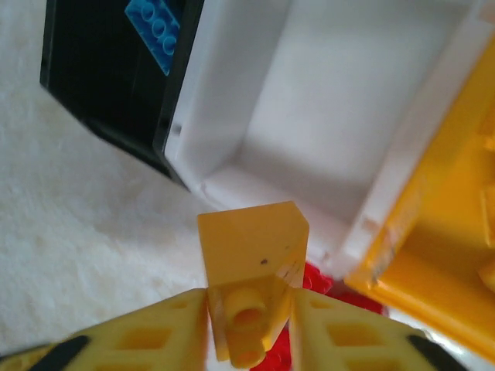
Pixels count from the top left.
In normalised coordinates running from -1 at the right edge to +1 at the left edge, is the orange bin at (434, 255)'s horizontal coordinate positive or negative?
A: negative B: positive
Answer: A: negative
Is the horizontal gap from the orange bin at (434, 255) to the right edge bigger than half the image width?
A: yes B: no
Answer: B: no
